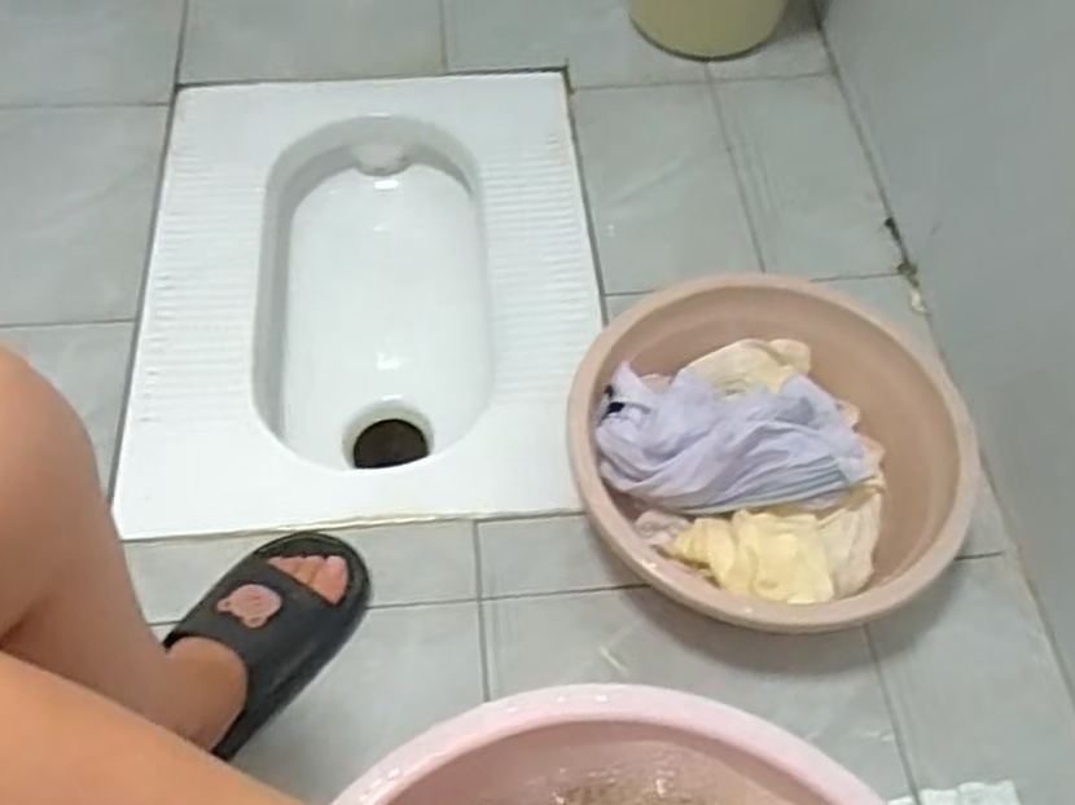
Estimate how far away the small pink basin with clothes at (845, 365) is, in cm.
77.8
